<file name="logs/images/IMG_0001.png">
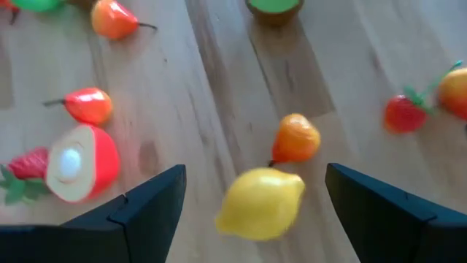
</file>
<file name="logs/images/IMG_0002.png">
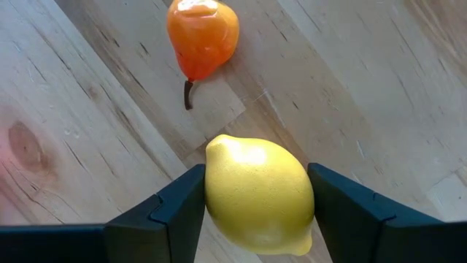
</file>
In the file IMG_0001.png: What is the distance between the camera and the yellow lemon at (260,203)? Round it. 14cm
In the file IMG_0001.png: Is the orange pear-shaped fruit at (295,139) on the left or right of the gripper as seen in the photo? right
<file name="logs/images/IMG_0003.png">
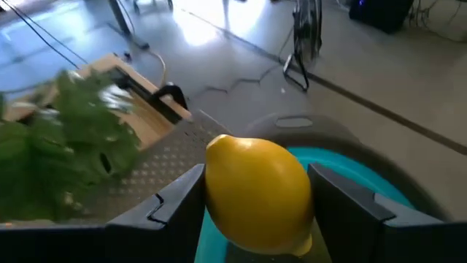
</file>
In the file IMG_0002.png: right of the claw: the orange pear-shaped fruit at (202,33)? no
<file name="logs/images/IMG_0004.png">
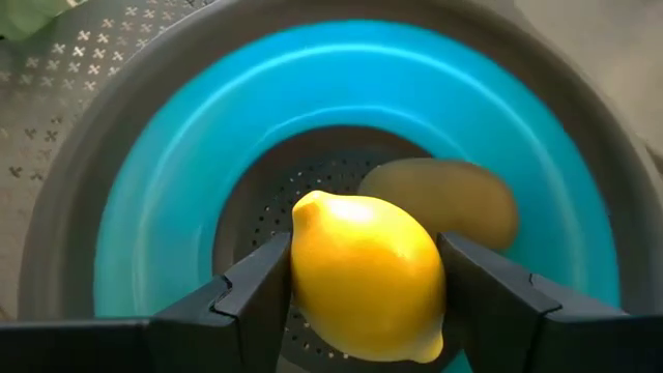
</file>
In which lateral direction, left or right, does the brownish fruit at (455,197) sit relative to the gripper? right
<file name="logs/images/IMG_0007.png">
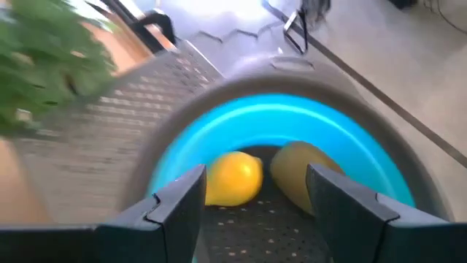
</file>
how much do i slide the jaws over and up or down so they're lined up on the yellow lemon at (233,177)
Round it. 2cm to the left, 4cm down
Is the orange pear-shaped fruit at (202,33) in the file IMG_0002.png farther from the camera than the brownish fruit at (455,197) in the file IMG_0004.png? no
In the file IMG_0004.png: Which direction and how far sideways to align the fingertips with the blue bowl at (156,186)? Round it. 8cm to the left
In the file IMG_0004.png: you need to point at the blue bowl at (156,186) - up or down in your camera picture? up
